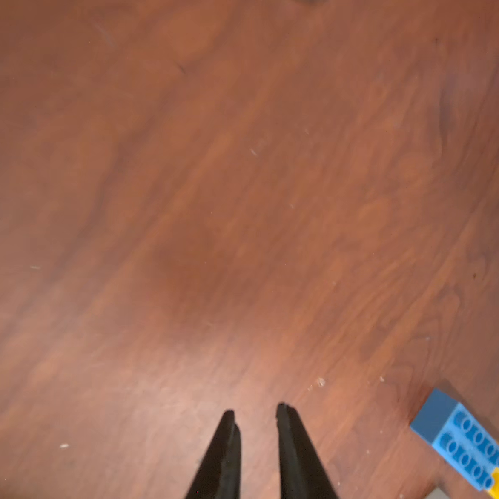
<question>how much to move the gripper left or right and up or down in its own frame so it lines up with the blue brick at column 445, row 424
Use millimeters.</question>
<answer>right 113 mm, then down 82 mm</answer>
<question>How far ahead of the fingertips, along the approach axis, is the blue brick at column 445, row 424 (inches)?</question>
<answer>around 2.0 in</answer>
